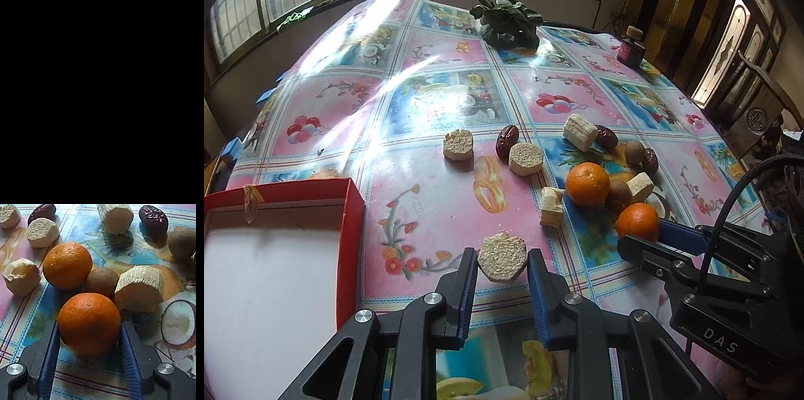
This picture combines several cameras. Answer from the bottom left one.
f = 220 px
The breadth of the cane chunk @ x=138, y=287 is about 1.1 in.
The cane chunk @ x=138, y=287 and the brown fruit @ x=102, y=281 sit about 0.9 in from each other.
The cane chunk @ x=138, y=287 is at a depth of 4.7 in.
